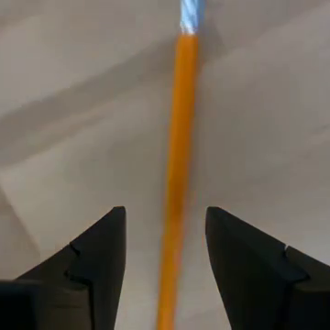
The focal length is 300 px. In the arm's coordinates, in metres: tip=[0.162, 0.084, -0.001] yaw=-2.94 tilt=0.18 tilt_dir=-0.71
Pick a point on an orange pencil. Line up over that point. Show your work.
Orange pencil: pixel (176, 174)
Going straight down, the gripper lands at: (159, 209)
Gap right in the image ≈ 0.006 m
Gap up in the image ≈ 0.015 m
Image right, in the arm's axes = (cos(yaw), sin(yaw)) = (cos(-2.94), sin(-2.94)) = (-0.980, -0.200)
Image up, in the arm's axes = (-sin(yaw), cos(yaw)) = (0.200, -0.980)
Move = gap right · image right + gap up · image up = 0.006 · (-0.980, -0.200) + 0.015 · (0.200, -0.980) = (-0.003, -0.016) m
Goal = tip + move = (0.162, 0.084) + (-0.003, -0.016) = (0.159, 0.068) m
Distance to move = √((-0.003)² + (-0.016)²) = 0.016 m
Lined up before the move (within 0.02 m)? 0.016 < 0.02, so yes
